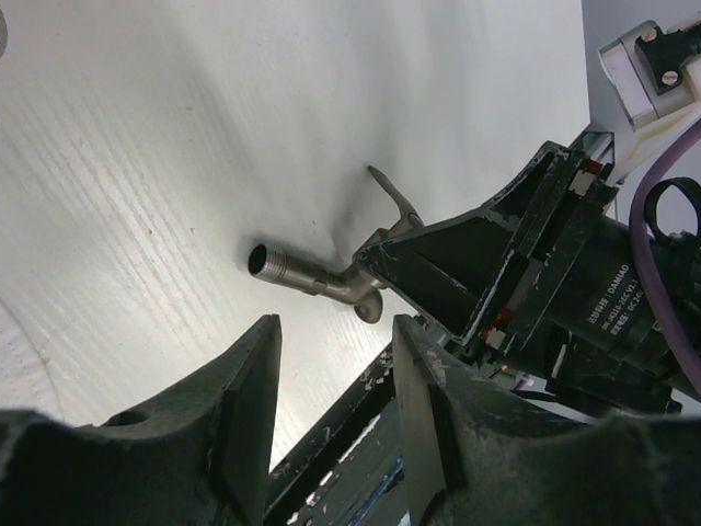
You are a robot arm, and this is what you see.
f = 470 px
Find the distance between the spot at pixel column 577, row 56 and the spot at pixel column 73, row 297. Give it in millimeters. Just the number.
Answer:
505
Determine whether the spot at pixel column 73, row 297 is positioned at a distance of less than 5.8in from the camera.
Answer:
No.
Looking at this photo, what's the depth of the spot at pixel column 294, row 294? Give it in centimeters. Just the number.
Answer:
28.5
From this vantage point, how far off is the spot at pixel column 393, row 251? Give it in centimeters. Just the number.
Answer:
25.8
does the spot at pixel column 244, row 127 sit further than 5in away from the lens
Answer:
Yes.
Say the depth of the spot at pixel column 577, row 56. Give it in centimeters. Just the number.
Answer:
48.4
